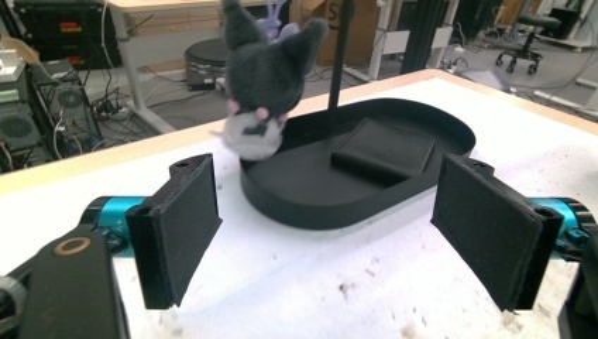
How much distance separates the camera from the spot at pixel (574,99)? 2.328 metres or so.
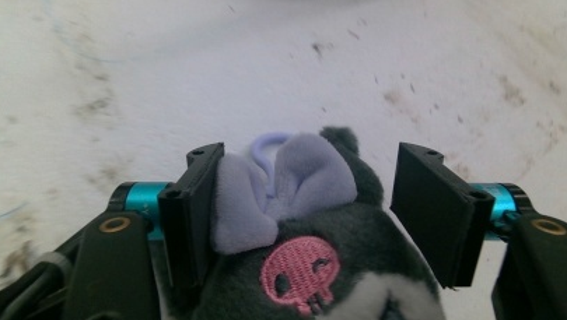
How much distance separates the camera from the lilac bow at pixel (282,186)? 0.115 metres or so.
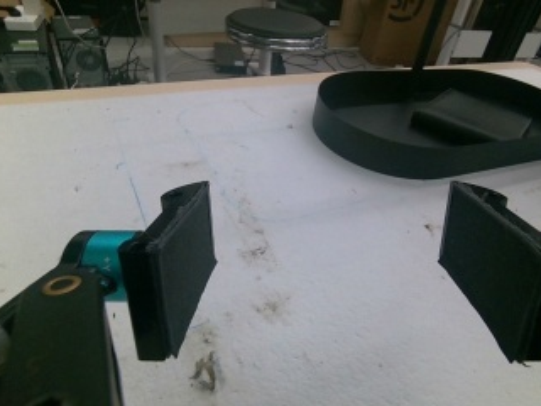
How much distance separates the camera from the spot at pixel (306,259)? 0.213 metres or so.
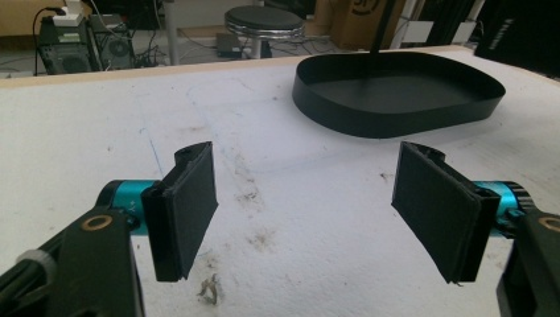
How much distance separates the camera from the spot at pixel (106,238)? 0.061 metres or so.
